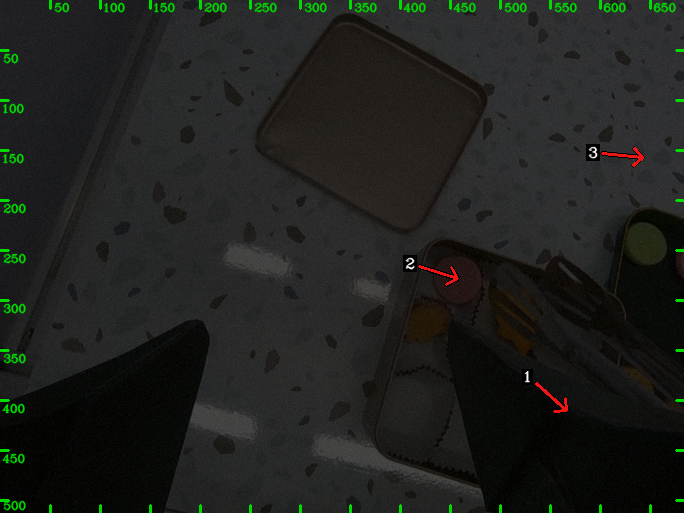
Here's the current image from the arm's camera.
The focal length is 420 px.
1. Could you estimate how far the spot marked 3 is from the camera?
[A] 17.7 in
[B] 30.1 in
A
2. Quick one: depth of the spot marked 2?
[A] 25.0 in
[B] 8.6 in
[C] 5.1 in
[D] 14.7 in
D
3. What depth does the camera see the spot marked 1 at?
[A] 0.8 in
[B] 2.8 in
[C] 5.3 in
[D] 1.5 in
B
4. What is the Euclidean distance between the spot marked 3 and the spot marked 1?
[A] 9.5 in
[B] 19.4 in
B
